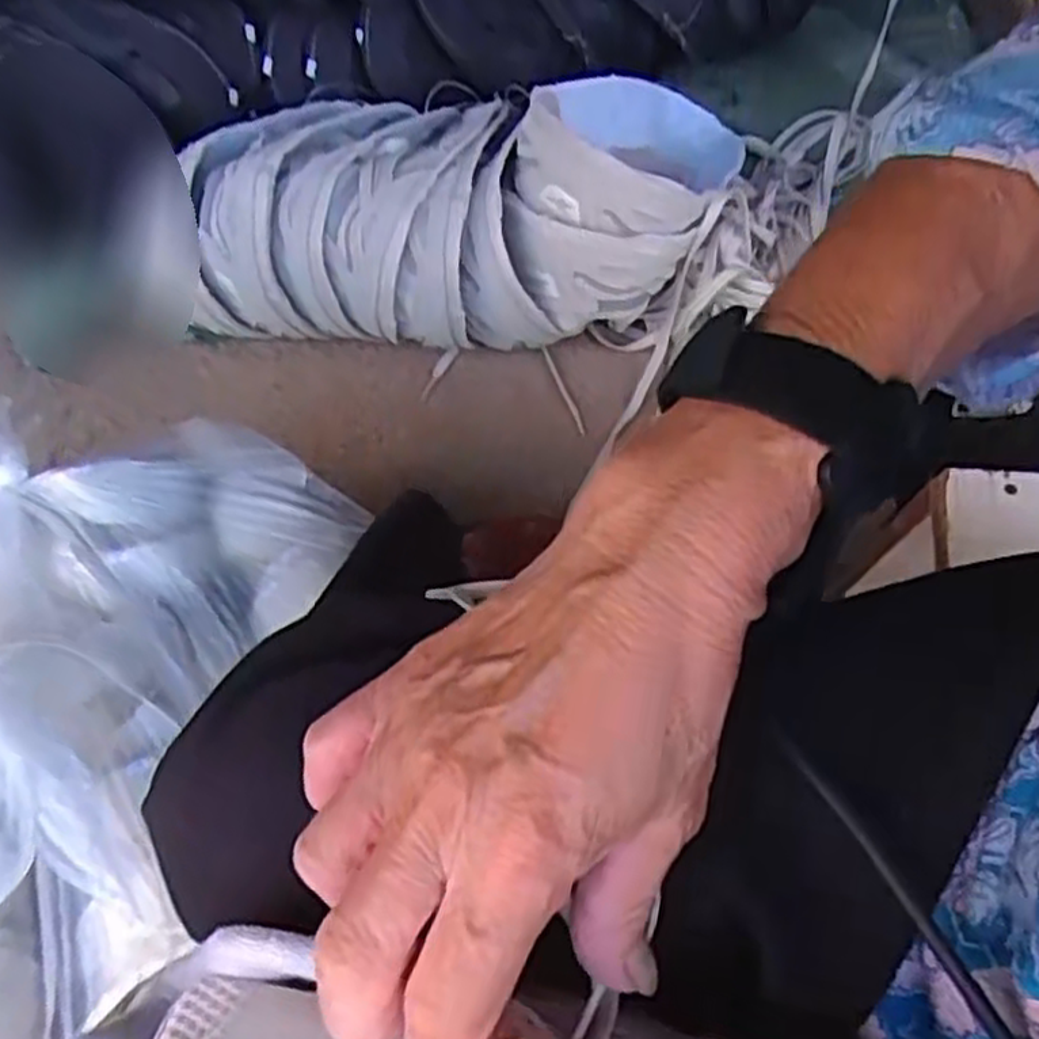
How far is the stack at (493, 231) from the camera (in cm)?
64.8
